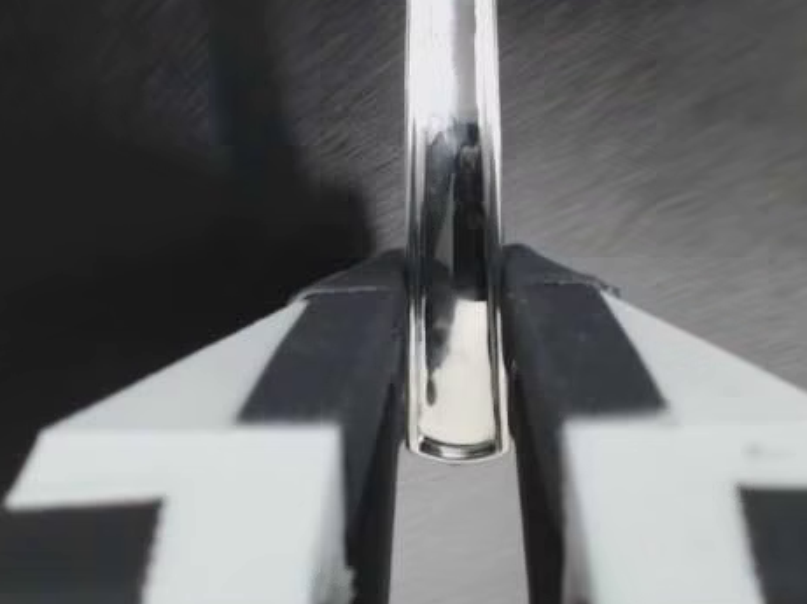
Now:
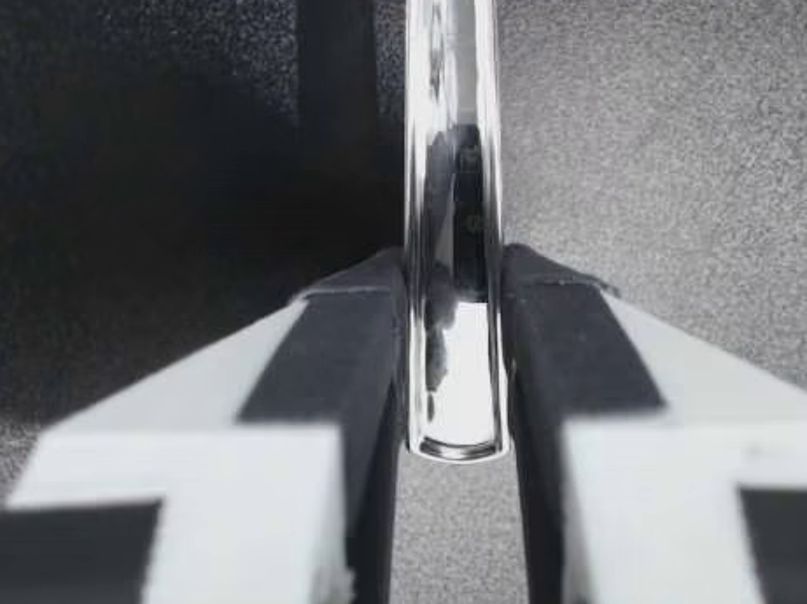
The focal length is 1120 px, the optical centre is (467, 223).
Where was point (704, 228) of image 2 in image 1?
hidden
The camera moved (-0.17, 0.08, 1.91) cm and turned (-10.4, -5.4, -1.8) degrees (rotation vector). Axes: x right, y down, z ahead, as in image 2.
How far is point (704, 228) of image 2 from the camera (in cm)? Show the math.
In image 1: hidden, so can't triangulate
Depth ≈ 18.5 cm
